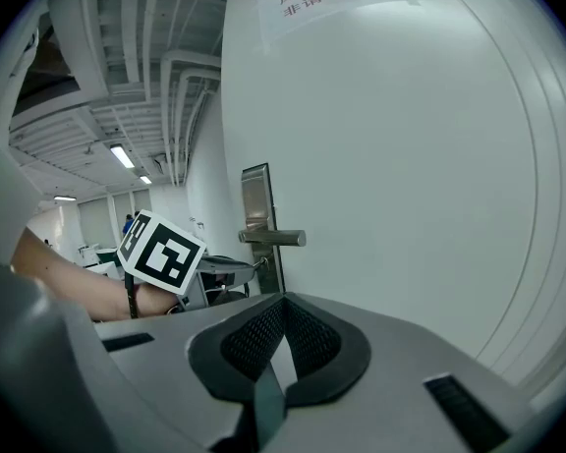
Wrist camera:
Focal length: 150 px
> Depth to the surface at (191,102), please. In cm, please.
around 128.7 cm
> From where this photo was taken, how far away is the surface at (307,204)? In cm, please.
around 23.3 cm
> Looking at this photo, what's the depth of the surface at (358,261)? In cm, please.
around 20.8 cm
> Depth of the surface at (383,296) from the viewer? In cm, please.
around 19.5 cm
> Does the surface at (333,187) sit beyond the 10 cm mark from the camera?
yes
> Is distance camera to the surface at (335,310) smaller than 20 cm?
yes
